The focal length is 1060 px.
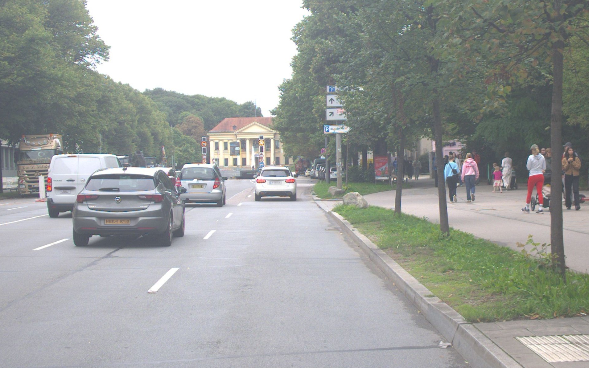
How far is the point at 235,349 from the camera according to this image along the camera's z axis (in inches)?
334

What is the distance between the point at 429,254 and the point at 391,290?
8.49ft

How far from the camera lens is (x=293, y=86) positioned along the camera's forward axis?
72916 millimetres

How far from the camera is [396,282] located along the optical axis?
13162 millimetres

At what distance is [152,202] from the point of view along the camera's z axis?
18448mm

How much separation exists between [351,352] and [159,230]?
10.4m

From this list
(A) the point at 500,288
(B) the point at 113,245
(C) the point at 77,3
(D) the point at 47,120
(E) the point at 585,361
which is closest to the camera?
(E) the point at 585,361

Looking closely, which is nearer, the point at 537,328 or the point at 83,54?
the point at 537,328

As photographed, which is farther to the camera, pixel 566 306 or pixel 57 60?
pixel 57 60

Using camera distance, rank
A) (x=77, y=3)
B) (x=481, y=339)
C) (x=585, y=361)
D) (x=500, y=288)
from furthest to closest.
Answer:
(x=77, y=3)
(x=500, y=288)
(x=481, y=339)
(x=585, y=361)

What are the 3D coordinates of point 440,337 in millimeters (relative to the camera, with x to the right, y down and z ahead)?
(1256, 1311, 9103)

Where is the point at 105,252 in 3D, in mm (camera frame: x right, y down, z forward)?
(-3099, 1119, 17343)

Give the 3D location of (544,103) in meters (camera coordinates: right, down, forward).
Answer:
(11.50, -3.71, 48.67)

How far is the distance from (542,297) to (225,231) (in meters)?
13.7

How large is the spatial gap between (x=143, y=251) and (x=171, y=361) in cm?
972

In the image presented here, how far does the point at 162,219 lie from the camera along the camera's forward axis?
18382mm

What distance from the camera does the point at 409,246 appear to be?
16.1m

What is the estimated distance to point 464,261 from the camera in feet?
43.6

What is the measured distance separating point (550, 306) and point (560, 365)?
2200 millimetres

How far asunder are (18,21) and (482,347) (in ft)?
202

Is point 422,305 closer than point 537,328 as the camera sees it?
No

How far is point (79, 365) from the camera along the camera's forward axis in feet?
26.0

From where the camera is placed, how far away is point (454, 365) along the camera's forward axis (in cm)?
796
